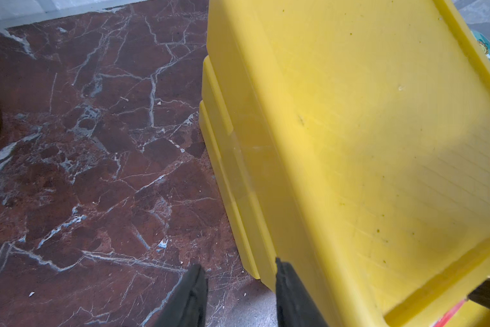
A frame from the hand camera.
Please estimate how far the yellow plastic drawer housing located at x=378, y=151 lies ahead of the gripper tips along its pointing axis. Around 4.4 centimetres to go.
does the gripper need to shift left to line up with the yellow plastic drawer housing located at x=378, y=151 no
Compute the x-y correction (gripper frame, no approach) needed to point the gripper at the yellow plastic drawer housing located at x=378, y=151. Move 7.6 centimetres to the right and 3.4 centimetres up.
